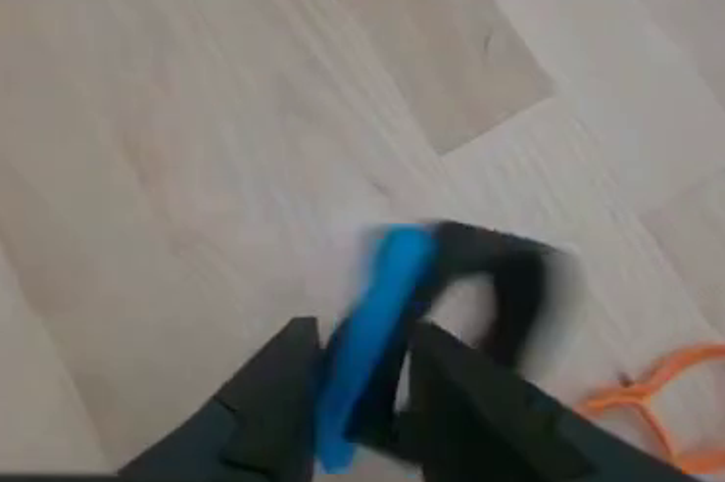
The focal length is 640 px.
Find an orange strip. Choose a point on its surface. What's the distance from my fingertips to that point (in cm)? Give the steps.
Where the fingertips would meet: at (372, 342), depth ≈ 10.9 cm
Orange strip: at (629, 396), depth ≈ 19.6 cm
Forward = object depth - fingertip depth = 19.6 - 10.9 = 8.7 cm
Right of the fingertips ≈ 8.9 cm
Down from the fingertips ≈ 3.2 cm
Straight-line distance = √(forward² + right² + down²) = √(8.7² + 8.9² + 3.2²) = 12.9 cm
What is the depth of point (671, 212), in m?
0.210
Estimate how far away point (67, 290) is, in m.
0.206
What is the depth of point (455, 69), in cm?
22.1
